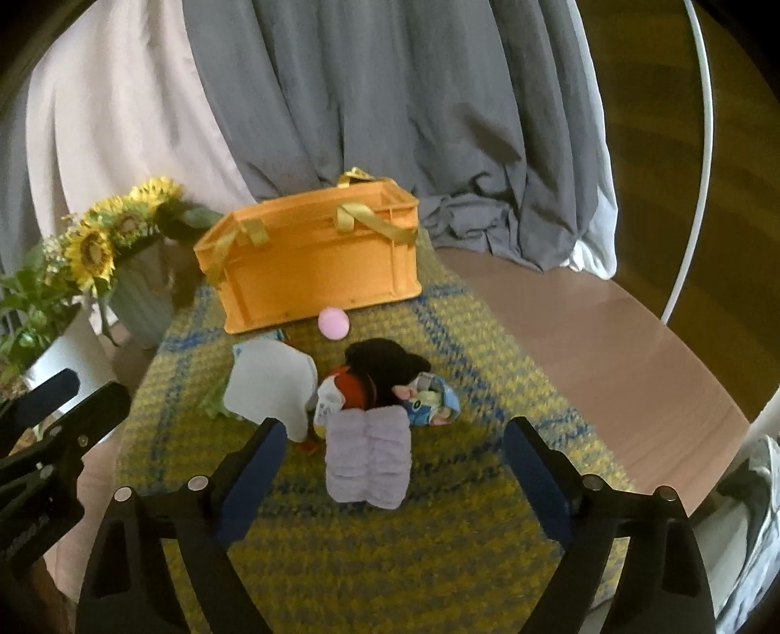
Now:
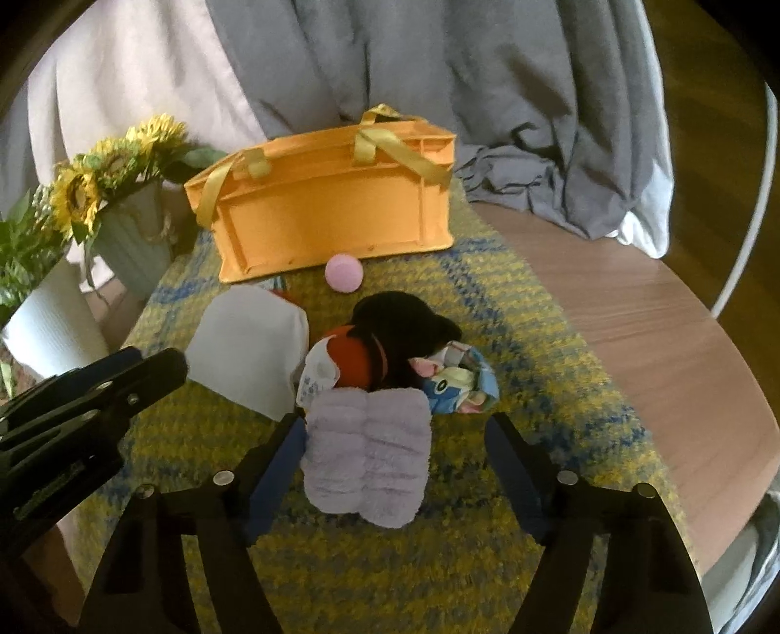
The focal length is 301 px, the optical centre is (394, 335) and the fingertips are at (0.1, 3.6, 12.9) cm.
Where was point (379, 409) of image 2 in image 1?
[375, 419]
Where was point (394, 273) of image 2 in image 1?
[374, 320]
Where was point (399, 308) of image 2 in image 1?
[381, 352]
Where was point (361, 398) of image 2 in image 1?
[361, 414]
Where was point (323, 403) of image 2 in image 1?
[335, 419]
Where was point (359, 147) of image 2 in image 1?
[341, 219]
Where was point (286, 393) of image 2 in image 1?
[301, 419]
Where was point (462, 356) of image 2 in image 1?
[430, 382]
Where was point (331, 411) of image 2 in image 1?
[341, 423]
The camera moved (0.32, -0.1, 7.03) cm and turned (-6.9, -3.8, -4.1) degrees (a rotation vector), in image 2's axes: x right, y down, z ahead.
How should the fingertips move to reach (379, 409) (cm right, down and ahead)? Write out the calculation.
In image 1: (375, 419)
Lens distortion: small
Corrected for the turn = (375, 419) rotated by (6.9, 3.8, 4.1) degrees = (391, 380)
Shift in y = 380 - 409 = -29 px
Pixels from centre = 380 - 335 = 45 px
Depth = (focal length * move down - pixels from centre * move ahead) / shift = (301 * (-0.1) - 45 * 7.03) / (-29) = (-30.1 - 316.35) / (-29) = -346.45 / (-29) = 11.9 cm
Right of the camera = (x - centre x) * depth / focal length = (379 - 394) * 11.9 / 301 = -0.6 cm
Down from the camera = (y - centre y) * depth / focal length = (409 - 335) * 11.9 / 301 = 2.9 cm
From the fingertips = (right, down, depth) - fingertips = (-0.6, 2.9, 11.9) - (0.1, 3.6, 12.9) = (-0.7, -0.7, -1.0) cm
Between the fingers? yes
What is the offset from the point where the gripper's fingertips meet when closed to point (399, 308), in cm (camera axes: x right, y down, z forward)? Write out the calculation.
In image 1: (381, 352)
Lens distortion: small
Corrected for the turn = (381, 352) rotated by (6.9, 3.8, 4.1) degrees = (401, 315)
Shift in y = 315 - 308 = 7 px, too small to triangulate
Depth: about 20.4 cm
Right of the camera = (x - centre x) * depth / focal length = (399 - 394) * 20.4 / 301 = 0.3 cm
Down from the camera = (y - centre y) * depth / focal length = (308 - 335) * 20.4 / 301 = -1.8 cm
From the fingertips = (right, down, depth) - fingertips = (0.3, -1.8, 20.4) - (0.1, 3.6, 12.9) = (0.2, -5.4, 7.5) cm
Between the fingers? no
